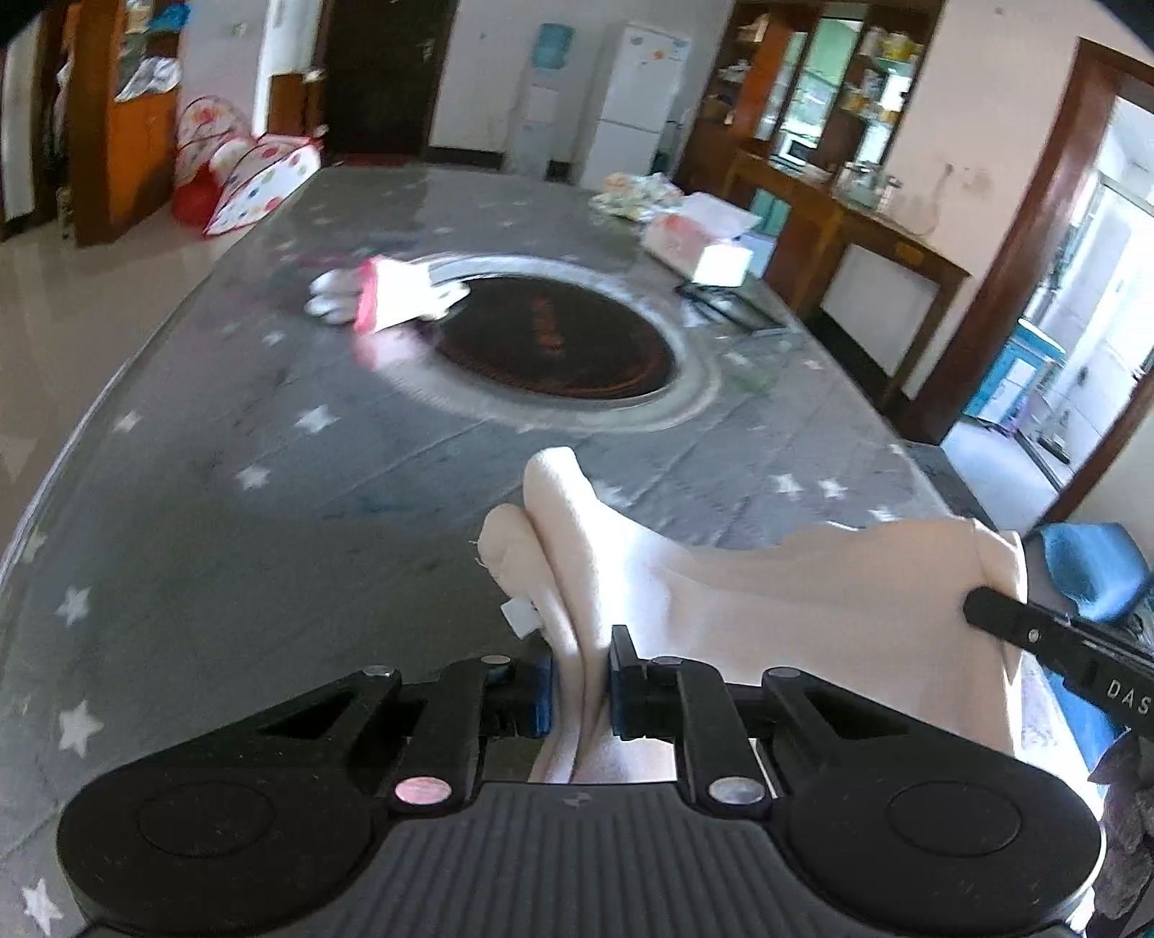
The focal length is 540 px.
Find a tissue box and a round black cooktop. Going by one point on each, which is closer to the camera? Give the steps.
Tissue box: at (694, 242), depth ≈ 58.7 cm
Round black cooktop: at (531, 333), depth ≈ 43.3 cm
Compare the depths: 43.3 < 58.7
Closer: round black cooktop
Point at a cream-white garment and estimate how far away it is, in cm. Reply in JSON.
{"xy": [570, 542], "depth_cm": 14.7}
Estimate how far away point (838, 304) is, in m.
2.348
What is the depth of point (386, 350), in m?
0.364
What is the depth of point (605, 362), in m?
0.424
